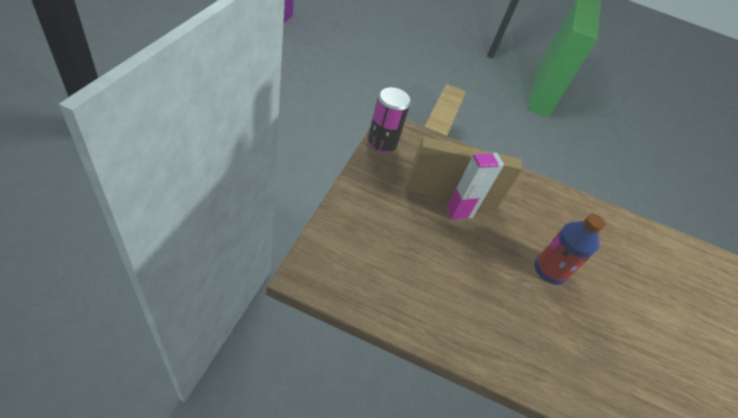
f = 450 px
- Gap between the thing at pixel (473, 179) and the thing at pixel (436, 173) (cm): 0.7
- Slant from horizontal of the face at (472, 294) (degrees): 0
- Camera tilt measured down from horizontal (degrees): 49
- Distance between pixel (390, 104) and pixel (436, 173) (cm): 15.9
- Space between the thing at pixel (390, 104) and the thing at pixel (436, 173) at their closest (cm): 7.9
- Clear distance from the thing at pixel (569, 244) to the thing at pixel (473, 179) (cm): 13.8
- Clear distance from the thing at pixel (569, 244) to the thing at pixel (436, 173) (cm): 12.0
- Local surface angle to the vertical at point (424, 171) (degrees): 0
